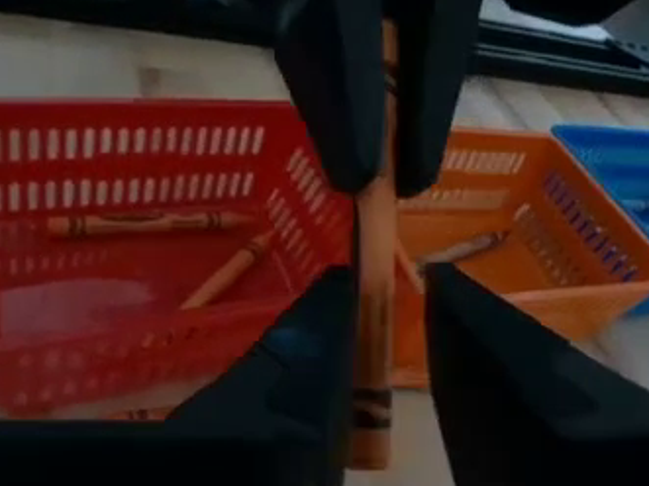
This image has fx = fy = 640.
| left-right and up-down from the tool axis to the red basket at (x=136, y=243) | left: 3.8 inches / down: 2.8 inches |
